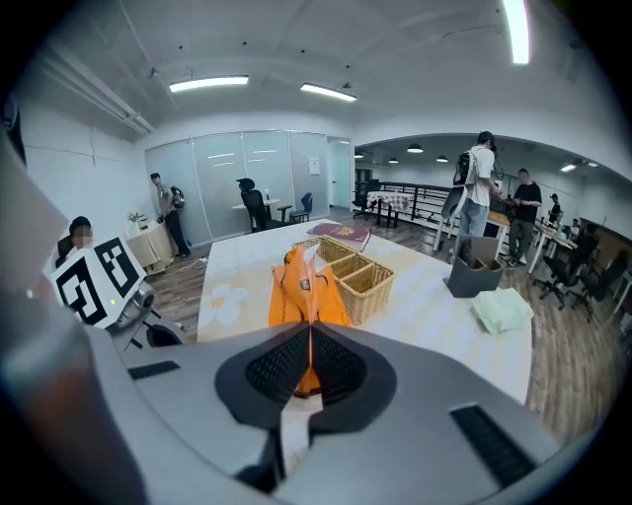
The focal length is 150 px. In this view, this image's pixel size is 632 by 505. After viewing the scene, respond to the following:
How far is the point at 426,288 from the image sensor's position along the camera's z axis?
1.217 feet

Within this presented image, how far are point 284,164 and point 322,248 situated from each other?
3.637 m

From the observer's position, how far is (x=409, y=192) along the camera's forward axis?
3350mm

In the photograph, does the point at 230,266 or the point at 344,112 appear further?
the point at 344,112

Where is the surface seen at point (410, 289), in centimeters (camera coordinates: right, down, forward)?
(27.5, 11.2, 37.7)

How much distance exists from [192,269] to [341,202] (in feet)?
14.710

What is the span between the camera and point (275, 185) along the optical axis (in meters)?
3.451

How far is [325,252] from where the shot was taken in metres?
0.539

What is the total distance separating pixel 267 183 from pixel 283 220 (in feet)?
5.854

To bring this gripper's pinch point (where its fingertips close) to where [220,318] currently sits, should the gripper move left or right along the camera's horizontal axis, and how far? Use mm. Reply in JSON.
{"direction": "left", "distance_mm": 228}

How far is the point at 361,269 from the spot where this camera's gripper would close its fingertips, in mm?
259

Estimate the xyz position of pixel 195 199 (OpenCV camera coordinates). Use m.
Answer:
(-2.609, -1.113, 2.676)

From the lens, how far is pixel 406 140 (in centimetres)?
334.5

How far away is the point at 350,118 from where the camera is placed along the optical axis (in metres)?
3.670

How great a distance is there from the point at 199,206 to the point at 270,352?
12.568 feet

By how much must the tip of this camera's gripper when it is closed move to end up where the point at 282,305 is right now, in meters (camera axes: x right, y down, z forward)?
(-0.022, -0.002, 0.026)

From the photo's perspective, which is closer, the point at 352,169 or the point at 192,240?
the point at 192,240

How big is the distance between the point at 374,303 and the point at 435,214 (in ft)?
12.967

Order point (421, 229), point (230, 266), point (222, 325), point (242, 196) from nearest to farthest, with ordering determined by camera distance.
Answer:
1. point (222, 325)
2. point (230, 266)
3. point (242, 196)
4. point (421, 229)

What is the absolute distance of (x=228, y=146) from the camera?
2.647 m

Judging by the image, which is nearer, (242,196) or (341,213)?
(242,196)

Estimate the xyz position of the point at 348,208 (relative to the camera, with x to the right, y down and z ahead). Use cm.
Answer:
(116.6, -143.7, 495.2)

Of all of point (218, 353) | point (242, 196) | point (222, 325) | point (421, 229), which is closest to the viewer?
point (218, 353)

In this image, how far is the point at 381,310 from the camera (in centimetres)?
32.6

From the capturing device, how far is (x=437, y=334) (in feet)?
0.780

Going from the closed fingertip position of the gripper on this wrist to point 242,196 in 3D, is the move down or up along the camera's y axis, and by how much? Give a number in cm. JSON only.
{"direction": "up", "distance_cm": 83.3}

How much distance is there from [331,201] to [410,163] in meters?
2.843
